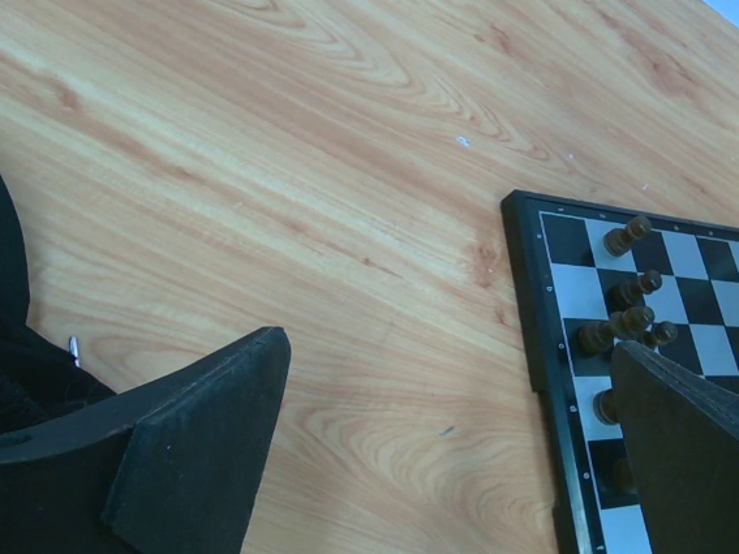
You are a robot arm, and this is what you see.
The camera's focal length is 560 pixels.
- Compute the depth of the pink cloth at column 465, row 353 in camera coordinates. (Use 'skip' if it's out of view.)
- skip
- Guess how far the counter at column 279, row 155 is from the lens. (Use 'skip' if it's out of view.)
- 288mm.
